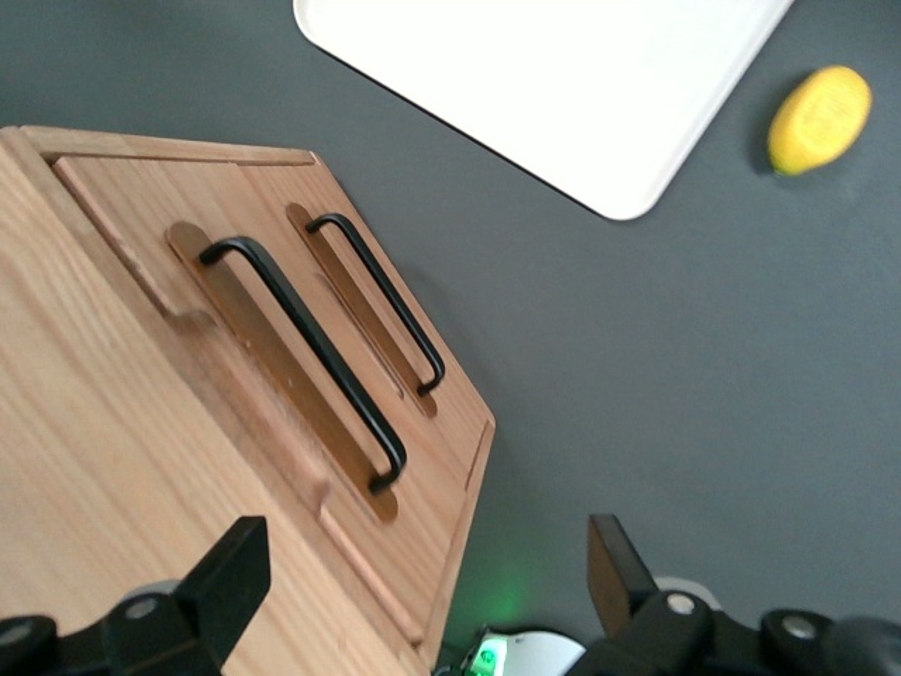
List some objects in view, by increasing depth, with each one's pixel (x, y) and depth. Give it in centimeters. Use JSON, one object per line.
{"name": "wooden cabinet", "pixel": [278, 359], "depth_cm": 30.9}
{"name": "yellow lemon", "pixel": [828, 111], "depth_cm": 41.7}
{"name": "white tray", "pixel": [603, 102], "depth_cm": 47.9}

